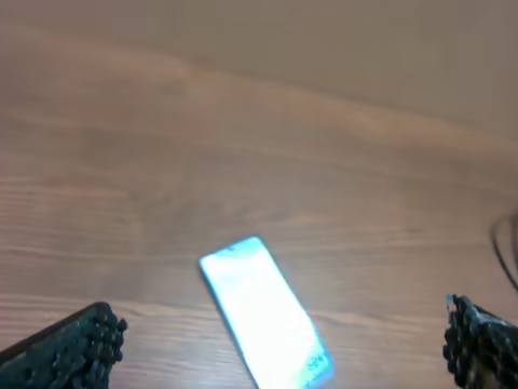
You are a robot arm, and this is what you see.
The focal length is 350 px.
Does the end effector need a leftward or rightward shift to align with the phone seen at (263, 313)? left
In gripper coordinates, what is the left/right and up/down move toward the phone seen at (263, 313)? left 2.2 cm; down 19.8 cm
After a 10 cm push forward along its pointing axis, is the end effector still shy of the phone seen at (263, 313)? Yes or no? yes
